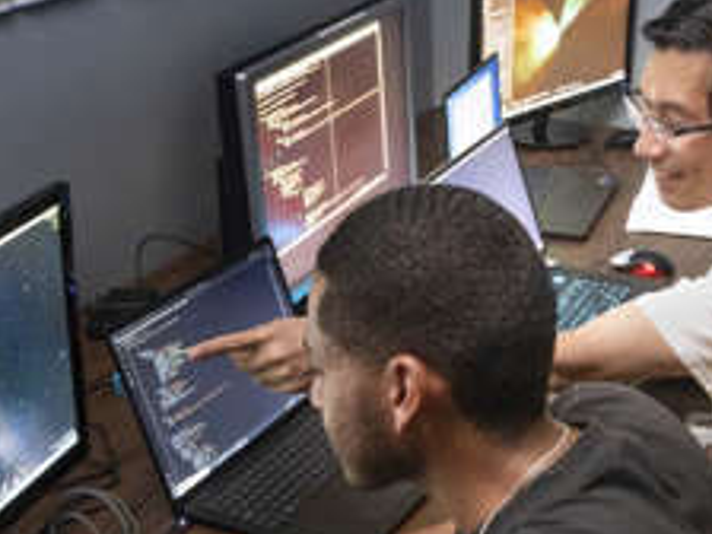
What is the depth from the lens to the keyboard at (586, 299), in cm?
233.6
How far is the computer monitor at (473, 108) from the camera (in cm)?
256.3
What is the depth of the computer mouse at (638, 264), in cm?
245.9
